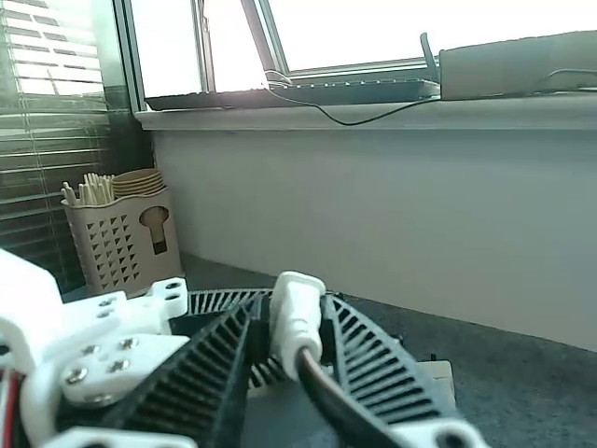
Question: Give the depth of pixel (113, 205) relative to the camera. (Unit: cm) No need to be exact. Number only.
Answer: 65

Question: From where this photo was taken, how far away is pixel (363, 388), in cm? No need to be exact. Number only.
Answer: 9

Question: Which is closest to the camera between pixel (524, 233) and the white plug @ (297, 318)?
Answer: white plug @ (297, 318)

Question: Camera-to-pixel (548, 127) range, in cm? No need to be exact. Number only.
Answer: 43

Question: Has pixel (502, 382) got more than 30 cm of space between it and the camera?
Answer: Yes.

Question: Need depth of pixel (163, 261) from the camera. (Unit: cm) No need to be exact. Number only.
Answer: 74

